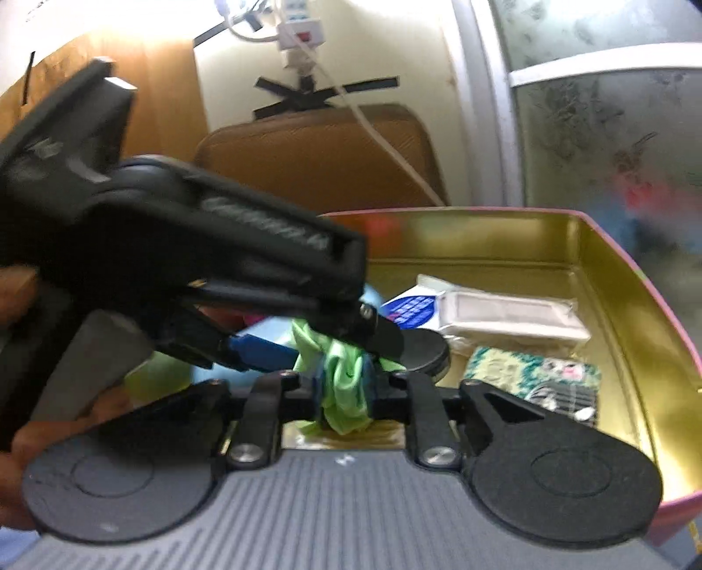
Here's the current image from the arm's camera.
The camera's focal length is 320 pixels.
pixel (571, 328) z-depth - 17.6 centimetres.
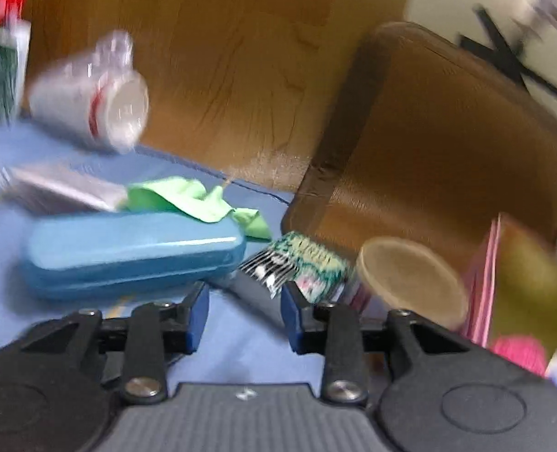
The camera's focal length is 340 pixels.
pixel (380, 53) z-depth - 33.8 centimetres.
